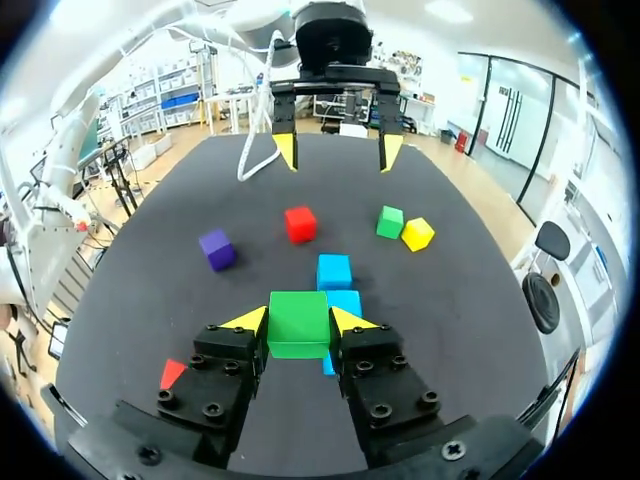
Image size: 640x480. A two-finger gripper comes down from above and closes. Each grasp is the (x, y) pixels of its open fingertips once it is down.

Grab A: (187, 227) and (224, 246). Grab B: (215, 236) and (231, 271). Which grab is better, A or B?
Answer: B

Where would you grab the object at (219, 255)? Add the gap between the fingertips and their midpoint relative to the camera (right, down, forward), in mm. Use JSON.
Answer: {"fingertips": [[199, 265], [237, 244]], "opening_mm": 53, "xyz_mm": [-102, 26, 231]}

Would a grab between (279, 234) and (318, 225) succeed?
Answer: Yes

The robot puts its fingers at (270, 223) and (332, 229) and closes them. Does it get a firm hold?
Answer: Yes

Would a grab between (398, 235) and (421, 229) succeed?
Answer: No

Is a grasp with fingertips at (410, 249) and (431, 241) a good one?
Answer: Yes

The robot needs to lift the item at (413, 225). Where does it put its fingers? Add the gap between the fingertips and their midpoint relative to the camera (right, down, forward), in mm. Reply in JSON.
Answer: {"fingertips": [[404, 221], [427, 258]], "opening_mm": 74, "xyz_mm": [150, 8, 265]}

